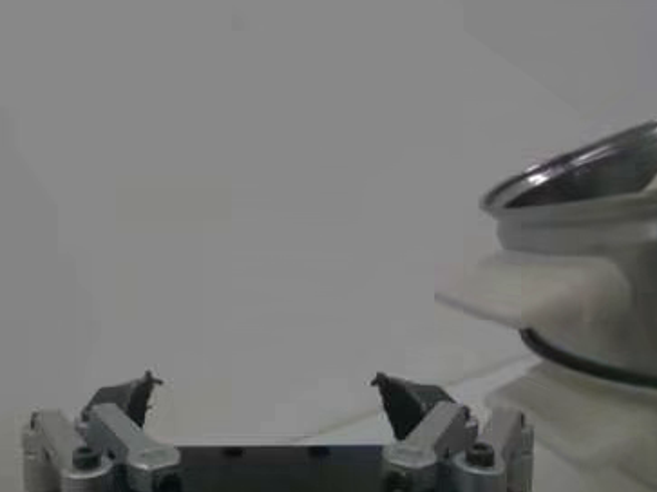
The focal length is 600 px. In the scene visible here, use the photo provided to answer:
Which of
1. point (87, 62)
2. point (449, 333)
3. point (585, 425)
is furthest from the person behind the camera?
point (449, 333)

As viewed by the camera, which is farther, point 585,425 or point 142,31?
point 142,31

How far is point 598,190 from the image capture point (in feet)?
1.170

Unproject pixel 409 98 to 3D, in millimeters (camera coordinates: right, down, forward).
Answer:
(80, -151, 639)

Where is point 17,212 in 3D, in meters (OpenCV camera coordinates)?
(-0.299, -0.033, 0.535)

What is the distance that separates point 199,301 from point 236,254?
0.060 meters

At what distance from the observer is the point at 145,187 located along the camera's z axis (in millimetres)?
568

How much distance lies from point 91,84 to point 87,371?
0.282 meters

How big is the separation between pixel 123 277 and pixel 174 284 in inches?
2.00

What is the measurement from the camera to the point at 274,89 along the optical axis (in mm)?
597

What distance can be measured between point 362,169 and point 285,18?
16.8 centimetres

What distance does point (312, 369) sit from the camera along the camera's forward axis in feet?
2.073

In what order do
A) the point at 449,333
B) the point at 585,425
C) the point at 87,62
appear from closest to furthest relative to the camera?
the point at 585,425
the point at 87,62
the point at 449,333

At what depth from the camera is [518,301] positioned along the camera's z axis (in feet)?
0.836

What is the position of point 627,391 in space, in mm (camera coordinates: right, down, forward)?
(113, 56, 249)

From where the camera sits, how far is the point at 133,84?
0.557 m

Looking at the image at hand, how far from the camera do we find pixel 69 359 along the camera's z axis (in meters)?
0.558

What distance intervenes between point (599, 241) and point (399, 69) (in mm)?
436

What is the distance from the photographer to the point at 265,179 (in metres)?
0.601

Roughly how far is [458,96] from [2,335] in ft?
1.716

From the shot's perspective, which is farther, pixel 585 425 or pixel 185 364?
pixel 185 364

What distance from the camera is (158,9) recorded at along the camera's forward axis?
559 millimetres
